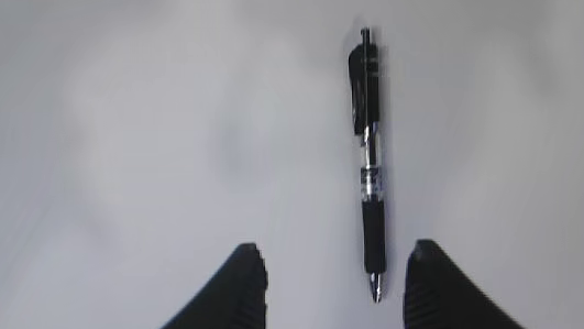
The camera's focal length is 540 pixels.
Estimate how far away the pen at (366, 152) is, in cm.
28.9
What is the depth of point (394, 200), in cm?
29.1
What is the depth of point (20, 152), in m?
0.32
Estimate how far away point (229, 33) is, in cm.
30.5
